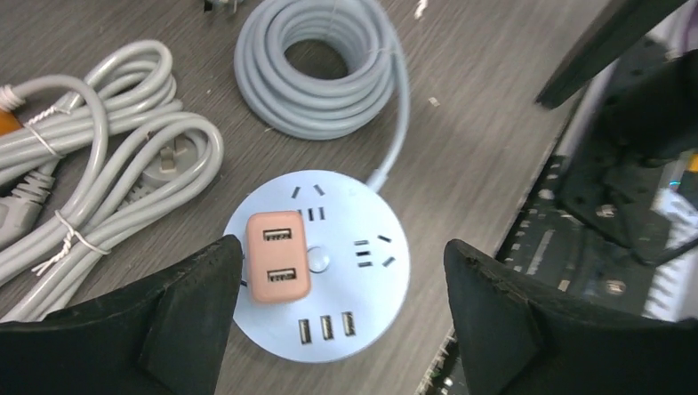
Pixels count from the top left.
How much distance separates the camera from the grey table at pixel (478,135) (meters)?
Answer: 0.292
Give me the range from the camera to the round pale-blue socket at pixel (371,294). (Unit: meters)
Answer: 0.214
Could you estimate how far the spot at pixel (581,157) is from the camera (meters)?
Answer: 0.291
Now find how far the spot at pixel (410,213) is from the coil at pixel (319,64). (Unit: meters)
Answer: 0.129
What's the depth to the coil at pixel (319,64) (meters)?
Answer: 0.285
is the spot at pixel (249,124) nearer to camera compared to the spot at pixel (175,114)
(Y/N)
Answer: N
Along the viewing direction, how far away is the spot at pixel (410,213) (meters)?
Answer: 0.264
